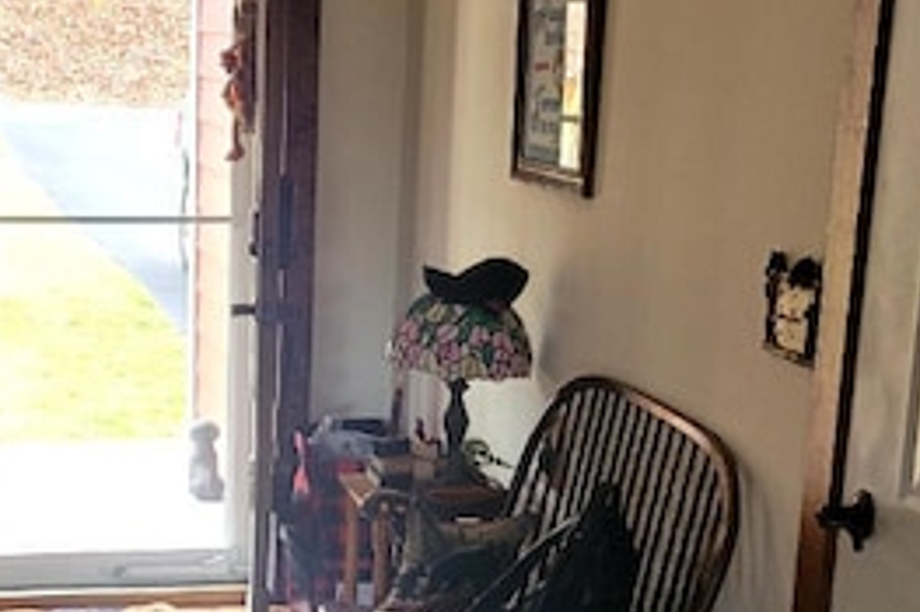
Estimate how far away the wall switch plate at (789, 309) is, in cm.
284.7
